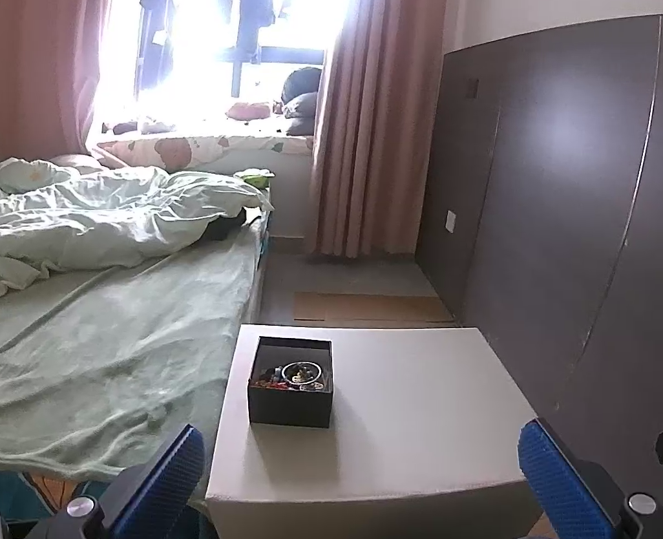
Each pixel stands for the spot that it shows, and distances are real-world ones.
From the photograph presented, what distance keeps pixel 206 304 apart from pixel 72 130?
1.67m

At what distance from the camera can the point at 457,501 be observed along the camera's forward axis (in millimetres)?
379

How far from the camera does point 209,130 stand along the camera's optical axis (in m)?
2.10

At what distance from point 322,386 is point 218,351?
21.4 centimetres

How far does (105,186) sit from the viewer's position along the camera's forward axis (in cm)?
128.4

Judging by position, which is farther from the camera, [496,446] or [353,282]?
[353,282]

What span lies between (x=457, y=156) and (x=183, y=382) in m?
1.54

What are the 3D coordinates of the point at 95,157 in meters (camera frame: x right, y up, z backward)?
(-1.235, 0.608, -1.758)

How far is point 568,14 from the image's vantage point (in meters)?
0.85

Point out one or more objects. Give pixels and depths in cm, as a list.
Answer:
- dark wall panel [654,203]: 61.0 cm
- low white table [415,422]: 48.8 cm
- bed [40,319]: 62.2 cm
- small black open box [290,390]: 45.4 cm

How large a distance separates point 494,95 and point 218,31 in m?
2.12

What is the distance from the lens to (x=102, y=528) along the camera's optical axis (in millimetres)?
61

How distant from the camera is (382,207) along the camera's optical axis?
6.731 ft

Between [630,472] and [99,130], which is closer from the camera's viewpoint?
[630,472]

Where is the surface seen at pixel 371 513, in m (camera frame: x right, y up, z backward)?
(0.040, -0.263, -0.371)

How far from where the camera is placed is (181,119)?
7.599ft

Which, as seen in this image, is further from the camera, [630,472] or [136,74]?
[136,74]

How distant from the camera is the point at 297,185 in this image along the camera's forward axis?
6.775 feet
